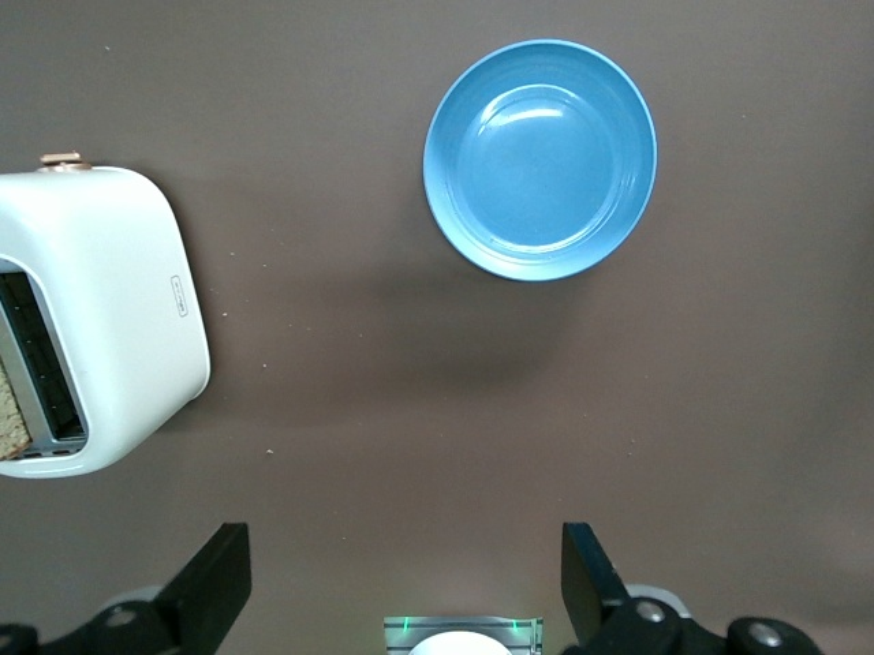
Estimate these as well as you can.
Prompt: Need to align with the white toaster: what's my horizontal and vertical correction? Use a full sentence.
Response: To line the gripper up with the white toaster, it should move 233 mm to the left and 28 mm up.

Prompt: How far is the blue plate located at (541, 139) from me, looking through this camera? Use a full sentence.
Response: The blue plate lies at roughly 463 mm from the camera.

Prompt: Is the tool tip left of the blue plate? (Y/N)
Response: Y

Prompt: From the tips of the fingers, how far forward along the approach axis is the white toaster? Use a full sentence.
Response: In the pointing direction, the distance still to close between the jaws and the white toaster is 217 mm.

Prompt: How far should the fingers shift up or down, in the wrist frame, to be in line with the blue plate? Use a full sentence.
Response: According to the wrist camera, the blue plate sits relative to the claw's center line at 205 mm up.

